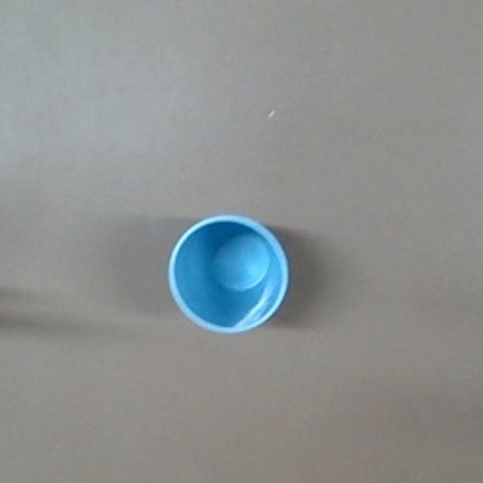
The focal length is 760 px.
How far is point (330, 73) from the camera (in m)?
0.58
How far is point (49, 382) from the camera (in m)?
0.62
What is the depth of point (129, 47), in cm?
57.5
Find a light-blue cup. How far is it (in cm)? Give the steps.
Location: (230, 263)
Endpoints: (168, 274), (287, 274)
Size in the image = 287 - 168 = 119 px
Actual size ~ 8.9 cm
Depth = focal length * actual size / size in the image = 760 * 8.9 / 119 = 56.8 cm
